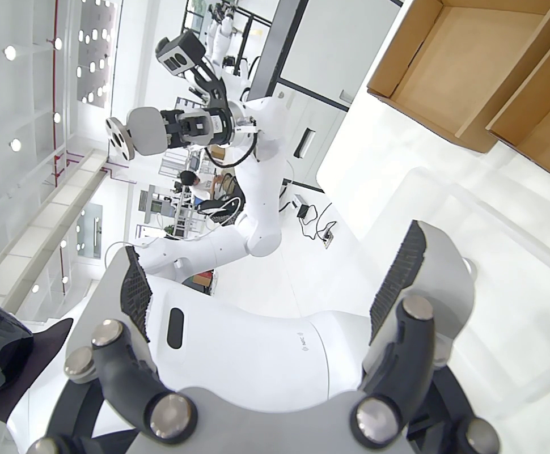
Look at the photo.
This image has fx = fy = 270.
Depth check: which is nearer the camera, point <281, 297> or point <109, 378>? point <109, 378>
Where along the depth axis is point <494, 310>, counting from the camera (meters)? 0.35
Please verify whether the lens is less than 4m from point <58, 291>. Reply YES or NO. NO
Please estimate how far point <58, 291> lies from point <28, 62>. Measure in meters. 3.63
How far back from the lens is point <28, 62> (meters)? 3.48
